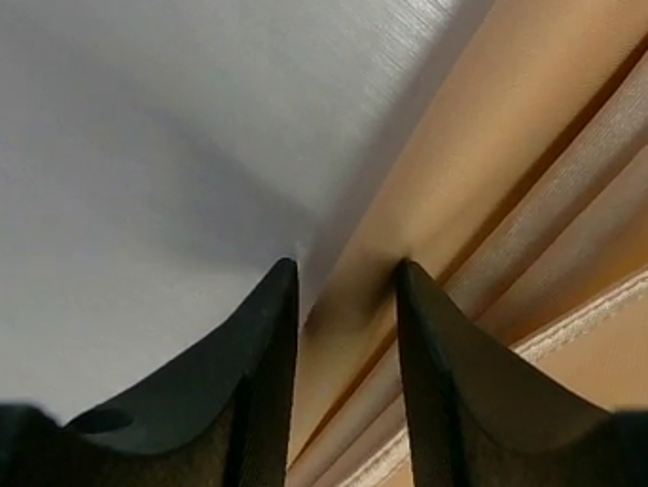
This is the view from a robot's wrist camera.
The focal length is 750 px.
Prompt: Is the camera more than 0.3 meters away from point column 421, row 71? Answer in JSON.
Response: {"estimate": false}

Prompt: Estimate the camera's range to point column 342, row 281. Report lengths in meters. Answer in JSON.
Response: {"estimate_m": 0.153}

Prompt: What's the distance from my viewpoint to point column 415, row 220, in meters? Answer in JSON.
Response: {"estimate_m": 0.143}

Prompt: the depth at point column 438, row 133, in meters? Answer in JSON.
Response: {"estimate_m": 0.137}

